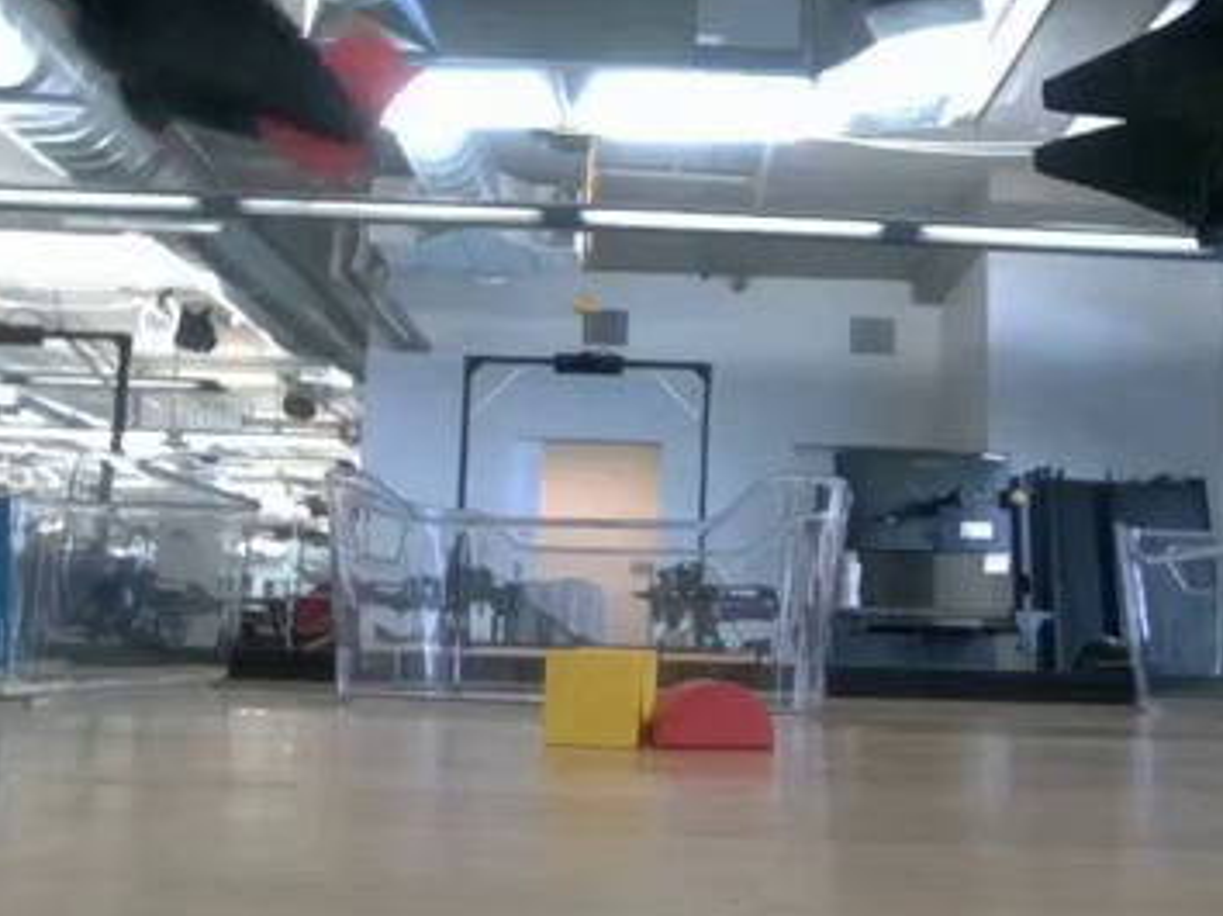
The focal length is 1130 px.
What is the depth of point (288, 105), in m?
0.40
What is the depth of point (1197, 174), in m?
0.49
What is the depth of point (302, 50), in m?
0.39
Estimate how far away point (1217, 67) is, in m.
0.42
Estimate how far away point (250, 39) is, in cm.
38.8
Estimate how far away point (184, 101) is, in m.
0.42
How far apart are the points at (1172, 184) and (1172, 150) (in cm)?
1.6
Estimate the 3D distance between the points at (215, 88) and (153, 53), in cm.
2.3
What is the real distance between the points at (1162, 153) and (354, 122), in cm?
34.2
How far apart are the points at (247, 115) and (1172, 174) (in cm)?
38.4
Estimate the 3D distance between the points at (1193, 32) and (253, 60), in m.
0.34
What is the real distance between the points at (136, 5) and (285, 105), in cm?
5.9
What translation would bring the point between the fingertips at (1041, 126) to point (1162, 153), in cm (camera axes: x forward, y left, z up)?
1.8, -5.9, -0.6
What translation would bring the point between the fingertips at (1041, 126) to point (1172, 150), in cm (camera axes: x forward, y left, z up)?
1.7, -6.3, -0.4
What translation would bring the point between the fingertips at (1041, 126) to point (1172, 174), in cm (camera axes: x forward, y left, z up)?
1.6, -6.3, -1.6
